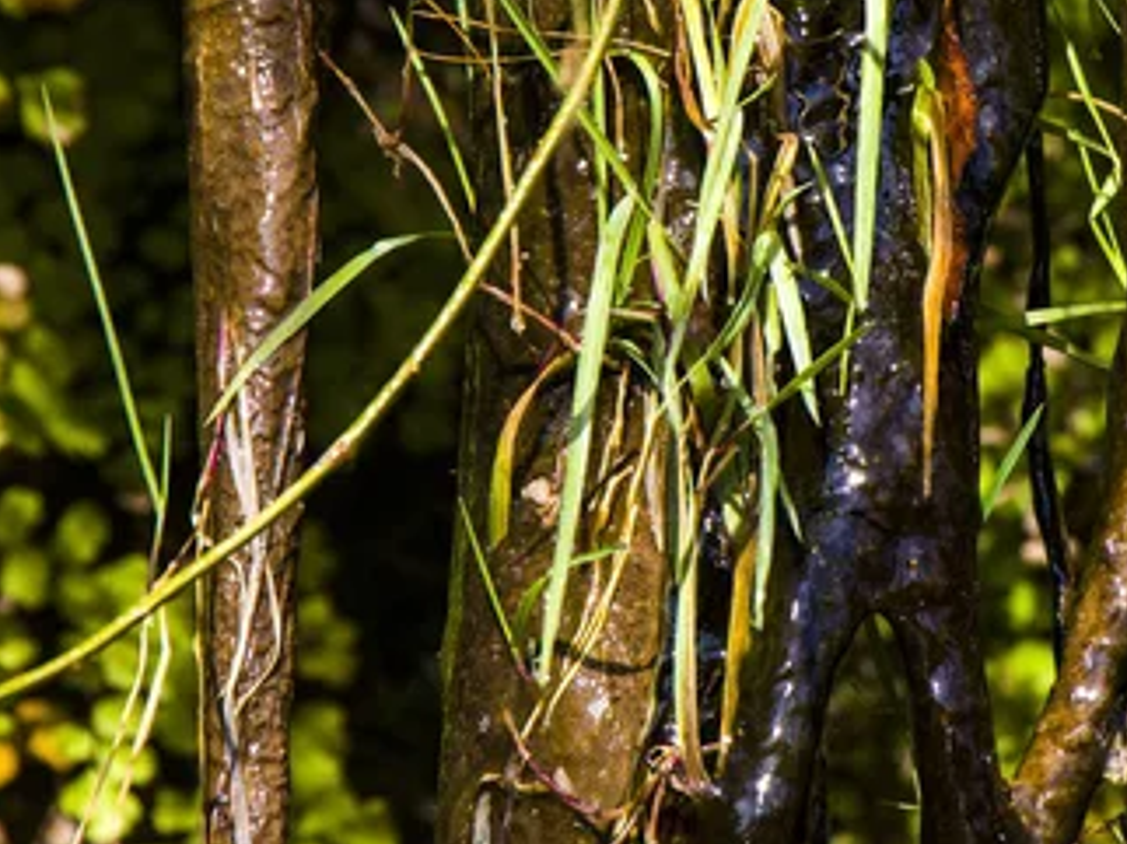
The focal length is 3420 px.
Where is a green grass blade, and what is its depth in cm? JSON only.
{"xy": [582, 418], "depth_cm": 81.6}
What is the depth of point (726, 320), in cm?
84.9
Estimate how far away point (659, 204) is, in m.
0.864
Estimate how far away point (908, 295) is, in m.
0.876
